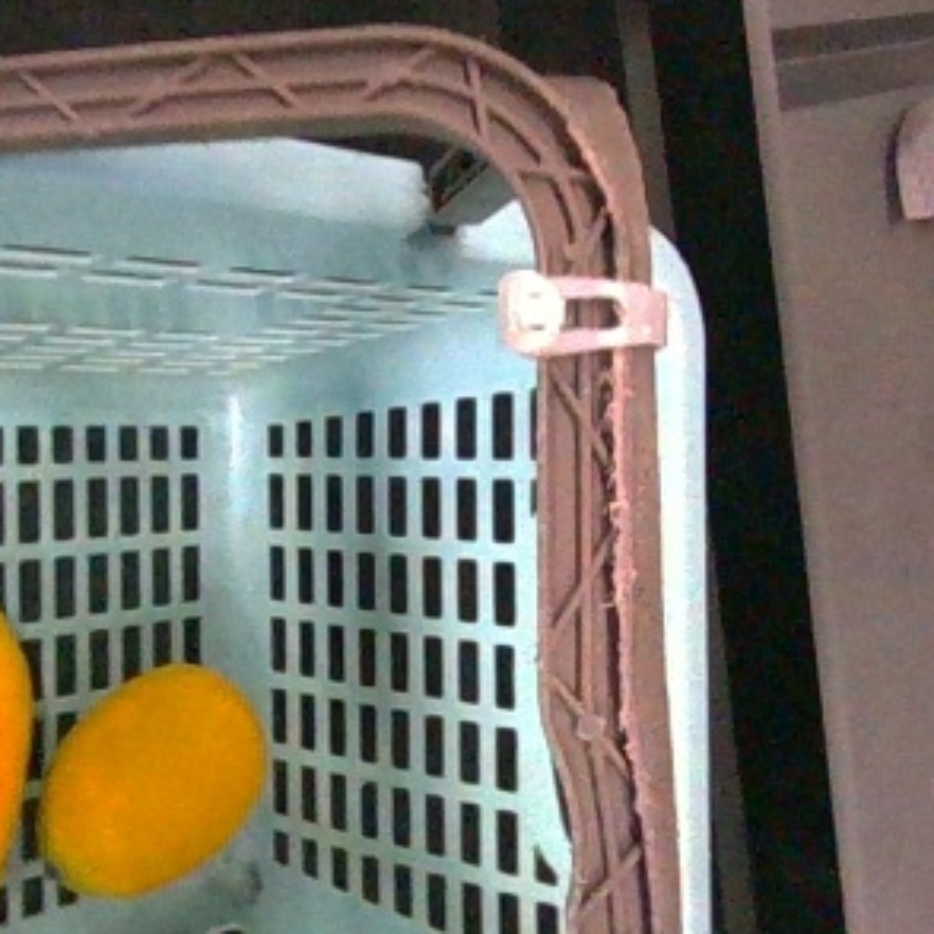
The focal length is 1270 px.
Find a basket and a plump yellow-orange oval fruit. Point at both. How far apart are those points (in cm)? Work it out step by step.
Basket: at (385, 503), depth ≈ 44.4 cm
Plump yellow-orange oval fruit: at (154, 783), depth ≈ 45.3 cm
Difference across the image ≈ 13.0 cm
Depth difference = 45.3 - 44.4 = 0.9 cm
Straight-line distance = √(difference across the image² + depth difference²) = √(13.0² + 0.9²) = 13.0 cm
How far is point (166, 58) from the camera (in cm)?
18.9
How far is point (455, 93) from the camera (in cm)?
18.2
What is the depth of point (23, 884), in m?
0.444
